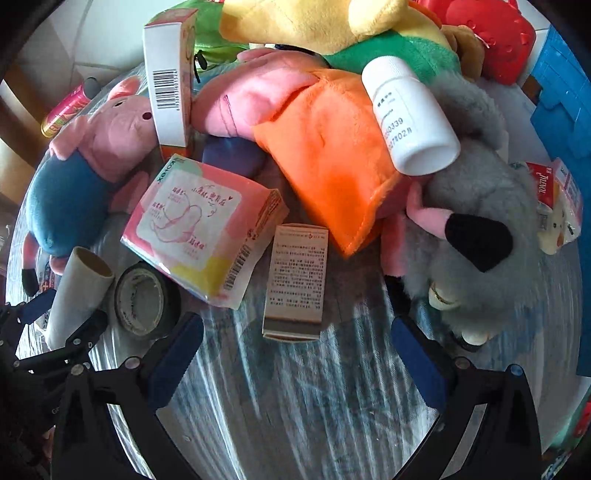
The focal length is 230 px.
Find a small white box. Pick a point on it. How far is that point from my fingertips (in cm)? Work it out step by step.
Where the fingertips would meet: pixel (297, 312), depth ≈ 12.9 cm
Small white box: pixel (297, 280), depth ≈ 11.4 cm
Forward = object depth − fingertip depth = 11.4 − 12.9 = -1.5 cm
Right of the fingertips ≈ 0.0 cm
Down from the fingertips ≈ -2.1 cm
Total distance = √(forward² + right² + down²) = √((-1.5)² + 0.0² + (-2.1)²) = 2.6 cm
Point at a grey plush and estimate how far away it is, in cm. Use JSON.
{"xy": [480, 178], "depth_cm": 7.1}
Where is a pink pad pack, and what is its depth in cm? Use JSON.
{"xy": [202, 229], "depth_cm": 10.9}
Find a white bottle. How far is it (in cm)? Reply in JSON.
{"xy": [410, 117], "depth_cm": 5.8}
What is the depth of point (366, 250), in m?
0.15
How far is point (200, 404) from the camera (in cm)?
12.0
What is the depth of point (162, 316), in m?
0.12
